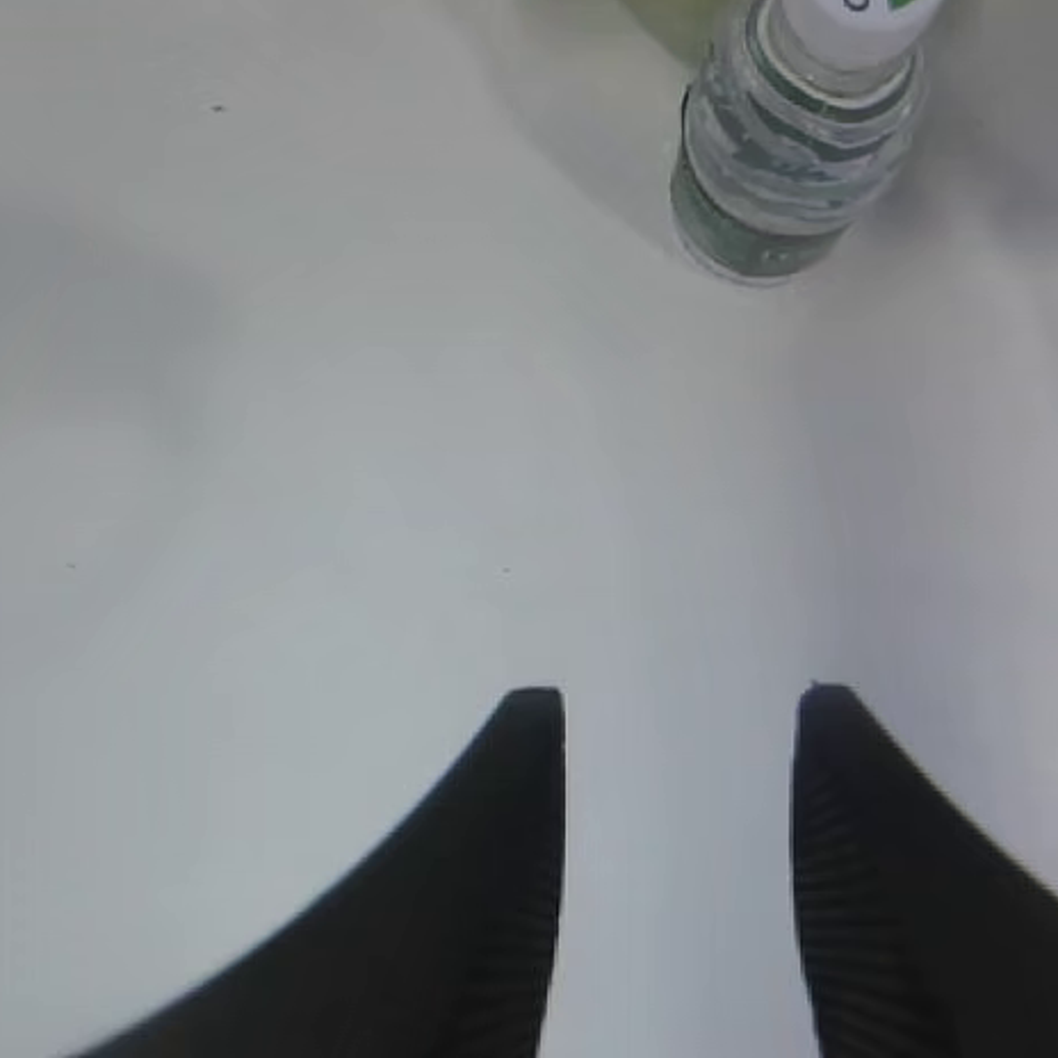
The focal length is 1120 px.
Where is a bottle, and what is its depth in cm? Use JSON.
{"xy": [803, 101], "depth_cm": 25.4}
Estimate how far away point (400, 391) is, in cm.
38.8
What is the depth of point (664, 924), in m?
0.384
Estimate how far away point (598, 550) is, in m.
0.388
